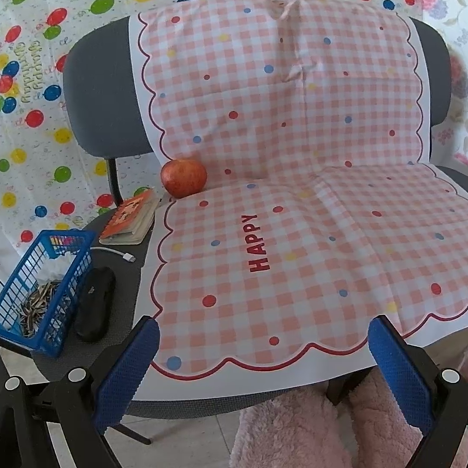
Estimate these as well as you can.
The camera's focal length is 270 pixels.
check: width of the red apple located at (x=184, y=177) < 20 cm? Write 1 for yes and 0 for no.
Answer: 1
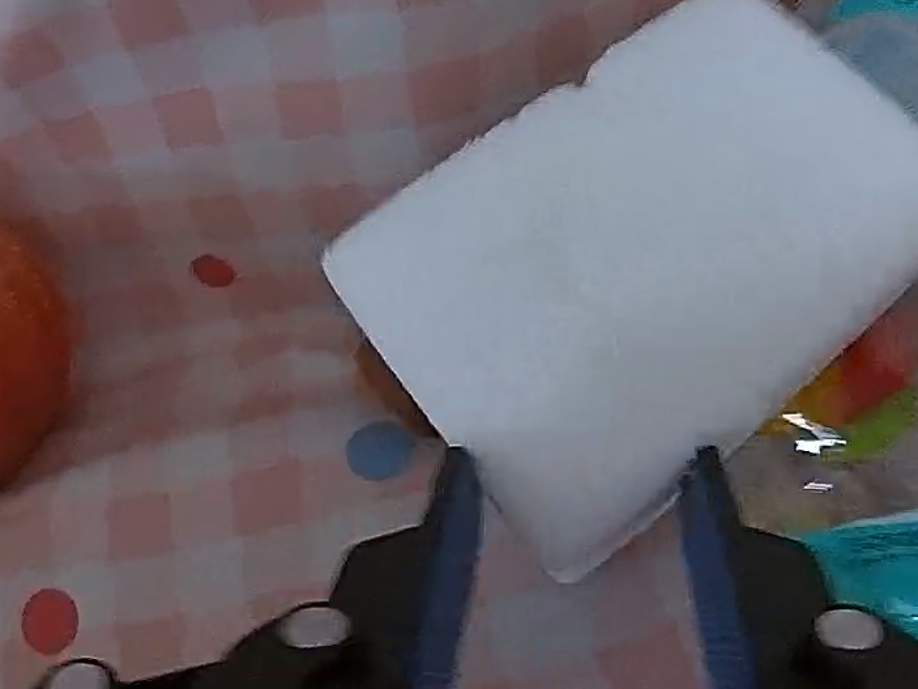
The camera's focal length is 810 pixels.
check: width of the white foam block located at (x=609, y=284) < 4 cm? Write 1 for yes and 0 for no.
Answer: 0
